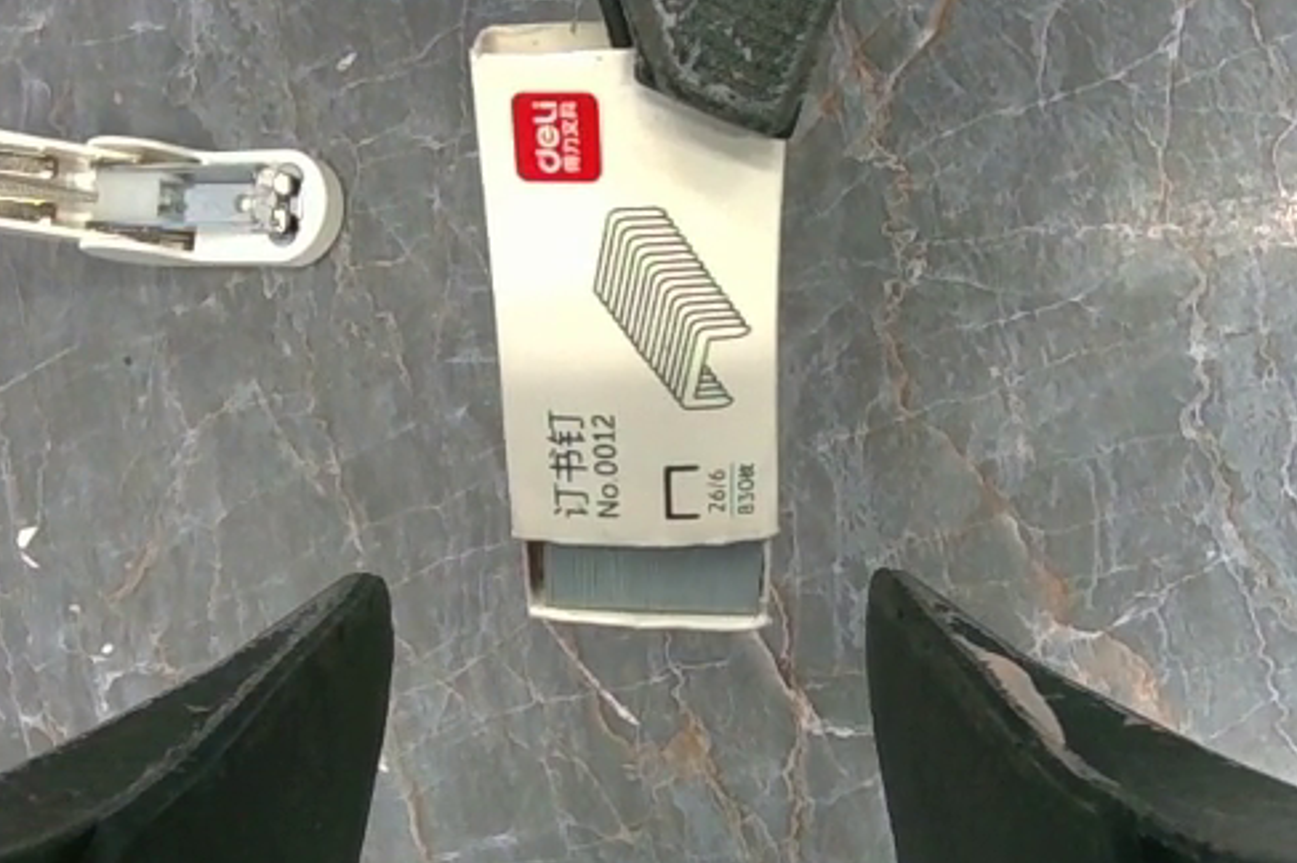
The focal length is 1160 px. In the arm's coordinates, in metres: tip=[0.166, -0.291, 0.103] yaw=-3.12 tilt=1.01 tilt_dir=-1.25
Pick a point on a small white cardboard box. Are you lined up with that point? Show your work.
Small white cardboard box: at (632, 185)
Where the gripper would land if lowered straight down: (623, 597)
Gap right in the image ≈ 0.019 m
Gap up in the image ≈ 0.042 m
Image right, in the arm's axes = (cos(yaw), sin(yaw)) = (cos(-3.12), sin(-3.12)) = (-1.000, -0.022)
Image up, in the arm's axes = (-sin(yaw), cos(yaw)) = (0.022, -1.000)
Move = gap right × image right + gap up × image up = 0.019 × (-1.000, -0.022) + 0.042 × (0.022, -1.000) = (-0.018, -0.042) m
New position = tip + move = (0.166, -0.291) + (-0.018, -0.042) = (0.148, -0.333) m
Distance to move = √((-0.018)² + (-0.042)²) = 0.046 m
Lined up (within 0.02 m)? 0.046 ≥ 0.02, so no
